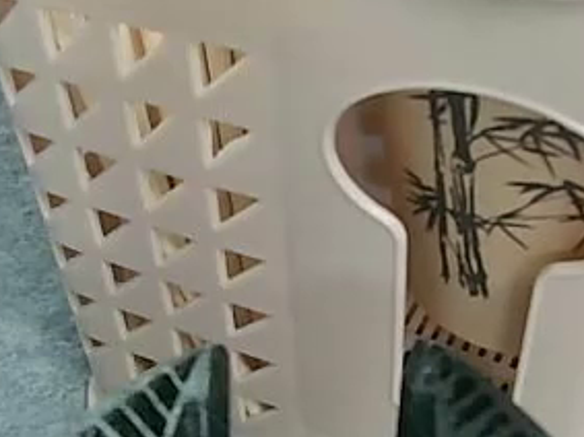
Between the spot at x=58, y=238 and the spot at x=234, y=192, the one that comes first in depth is the spot at x=234, y=192.
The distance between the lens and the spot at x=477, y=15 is 4.9 inches.
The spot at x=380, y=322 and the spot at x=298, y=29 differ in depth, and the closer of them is the spot at x=298, y=29.
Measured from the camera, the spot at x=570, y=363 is 6.4 inches away.
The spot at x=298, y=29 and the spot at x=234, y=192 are 1.6 inches apart.
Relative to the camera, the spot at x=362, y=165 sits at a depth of 6.4 inches.
